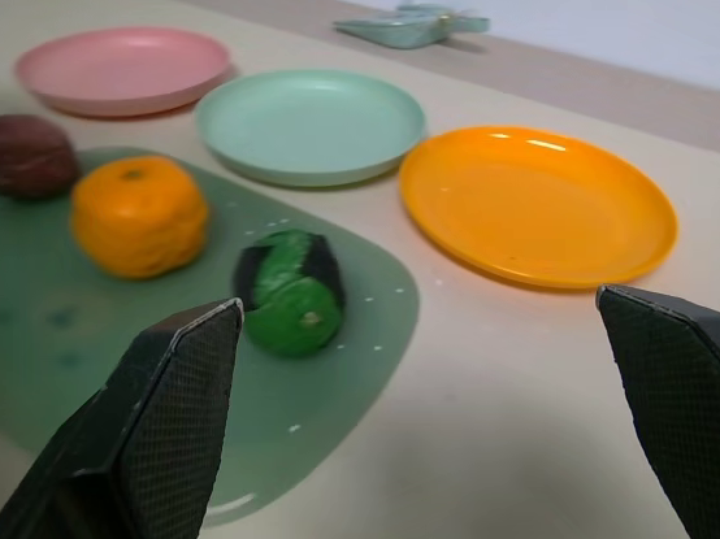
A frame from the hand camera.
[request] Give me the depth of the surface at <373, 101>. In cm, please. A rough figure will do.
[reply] around 49 cm
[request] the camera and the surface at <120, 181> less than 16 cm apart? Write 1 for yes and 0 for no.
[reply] 0
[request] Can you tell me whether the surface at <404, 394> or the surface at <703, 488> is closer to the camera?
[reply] the surface at <703, 488>
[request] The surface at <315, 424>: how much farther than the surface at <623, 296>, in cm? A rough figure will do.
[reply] around 14 cm
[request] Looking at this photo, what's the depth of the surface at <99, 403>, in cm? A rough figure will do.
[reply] around 6 cm
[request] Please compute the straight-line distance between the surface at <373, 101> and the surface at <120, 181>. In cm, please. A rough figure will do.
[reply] around 28 cm
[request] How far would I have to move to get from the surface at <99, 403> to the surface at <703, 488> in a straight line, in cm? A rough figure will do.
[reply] around 8 cm
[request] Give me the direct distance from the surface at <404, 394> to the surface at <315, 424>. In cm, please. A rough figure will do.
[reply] around 5 cm
